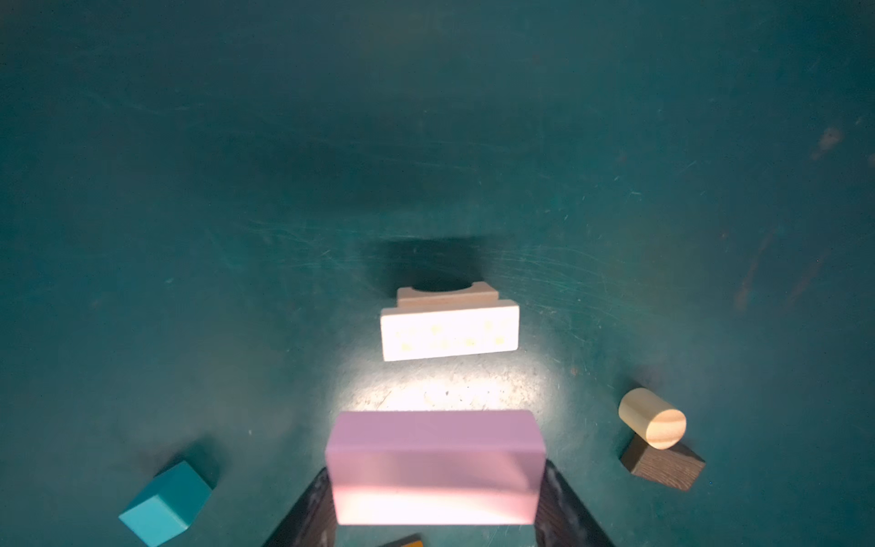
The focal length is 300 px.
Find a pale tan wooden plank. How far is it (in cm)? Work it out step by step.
Location: (450, 338)
Edges: (381, 335), (518, 325)
Size in pixels = sqrt((518 - 381)^2 + (335 - 325)^2) = 137 px
Actual size ≈ 7.2 cm
Depth = focal length * actual size / size in pixels = 300 * 7.2 / 137 = 15.8 cm
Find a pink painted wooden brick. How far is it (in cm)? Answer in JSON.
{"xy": [434, 466], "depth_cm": 8.2}
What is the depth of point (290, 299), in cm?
19.4
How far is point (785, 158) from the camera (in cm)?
20.4
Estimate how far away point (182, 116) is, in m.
0.164
